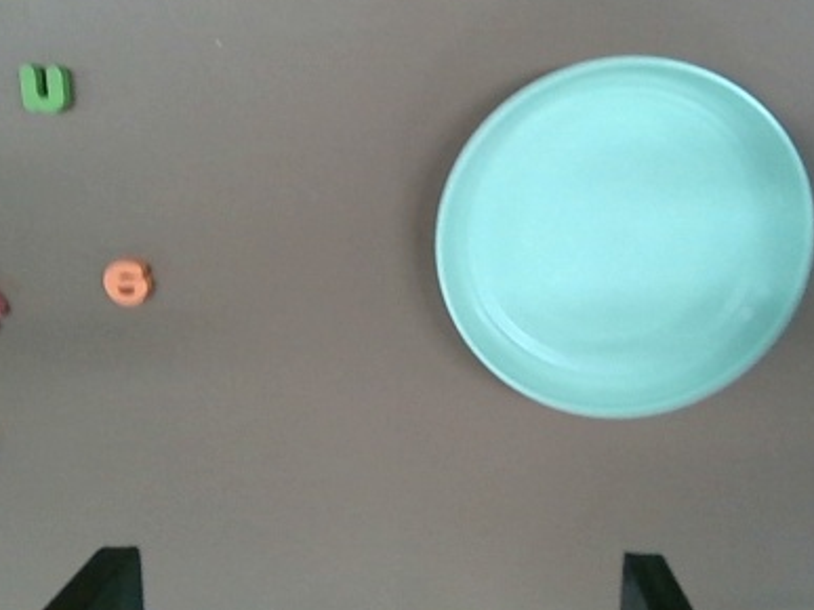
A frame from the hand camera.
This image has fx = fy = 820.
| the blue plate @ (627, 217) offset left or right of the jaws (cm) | 11.5 to the right |
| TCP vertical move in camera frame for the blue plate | up |
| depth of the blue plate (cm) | 44.6 |
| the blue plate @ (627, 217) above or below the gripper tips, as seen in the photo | above |
